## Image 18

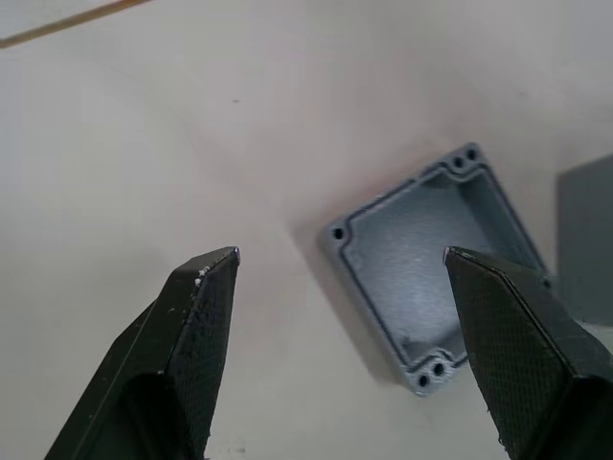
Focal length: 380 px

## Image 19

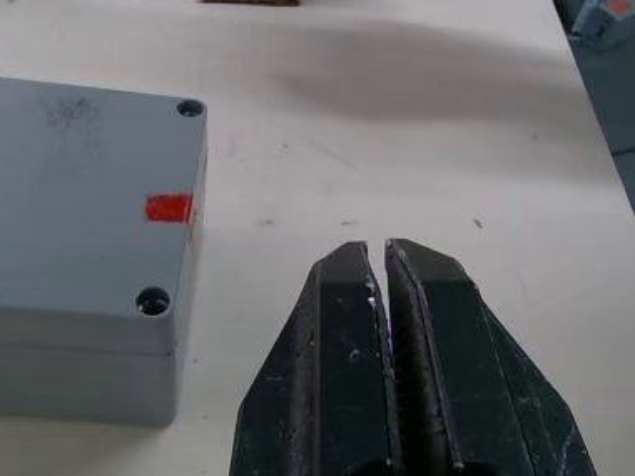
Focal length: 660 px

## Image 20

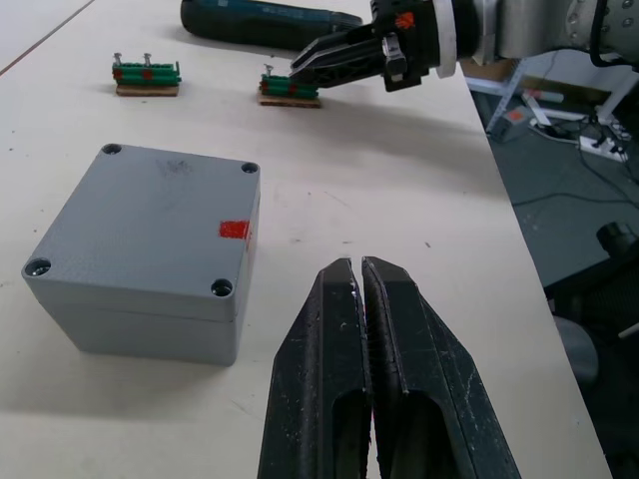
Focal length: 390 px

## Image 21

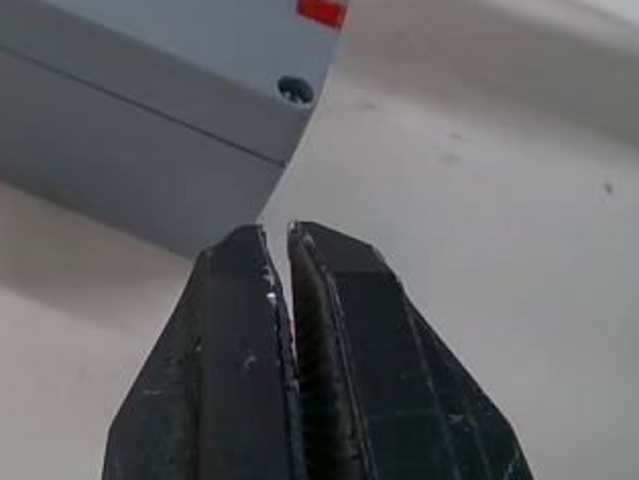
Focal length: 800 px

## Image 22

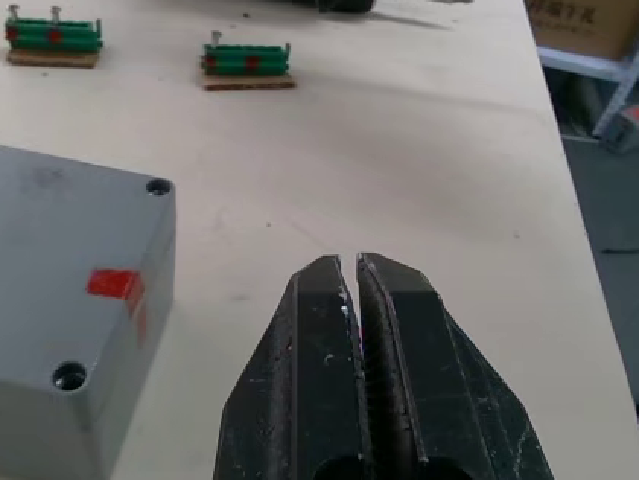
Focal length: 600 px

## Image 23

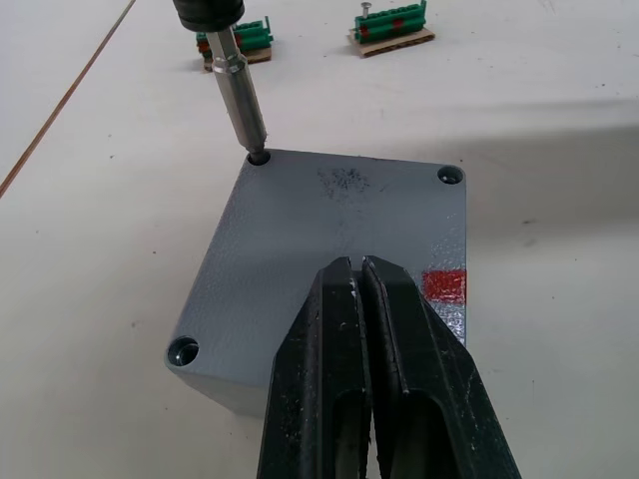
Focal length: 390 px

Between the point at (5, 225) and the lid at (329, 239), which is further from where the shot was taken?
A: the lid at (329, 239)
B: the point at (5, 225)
B: the point at (5, 225)
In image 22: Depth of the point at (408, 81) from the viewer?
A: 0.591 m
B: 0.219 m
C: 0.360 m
C: 0.360 m
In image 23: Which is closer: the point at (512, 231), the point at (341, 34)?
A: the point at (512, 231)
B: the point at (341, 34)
A: the point at (512, 231)
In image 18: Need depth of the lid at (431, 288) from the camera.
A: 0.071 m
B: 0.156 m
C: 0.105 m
B: 0.156 m
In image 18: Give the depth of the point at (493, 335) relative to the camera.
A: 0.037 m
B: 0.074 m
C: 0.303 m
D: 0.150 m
B: 0.074 m
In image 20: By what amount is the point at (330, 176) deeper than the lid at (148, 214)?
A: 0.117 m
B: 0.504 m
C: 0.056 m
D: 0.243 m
A: 0.117 m
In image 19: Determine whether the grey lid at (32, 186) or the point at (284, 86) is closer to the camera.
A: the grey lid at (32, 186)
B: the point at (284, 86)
A: the grey lid at (32, 186)
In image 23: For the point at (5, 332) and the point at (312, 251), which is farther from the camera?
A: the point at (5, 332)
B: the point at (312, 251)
A: the point at (5, 332)
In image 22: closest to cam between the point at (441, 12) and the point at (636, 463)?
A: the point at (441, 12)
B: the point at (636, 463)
B: the point at (636, 463)
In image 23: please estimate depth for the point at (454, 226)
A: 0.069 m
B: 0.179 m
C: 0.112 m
C: 0.112 m
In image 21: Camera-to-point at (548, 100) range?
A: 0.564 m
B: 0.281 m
B: 0.281 m
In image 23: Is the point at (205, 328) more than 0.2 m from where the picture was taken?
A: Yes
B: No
B: No
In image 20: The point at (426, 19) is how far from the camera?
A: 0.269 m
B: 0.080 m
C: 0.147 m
A: 0.269 m
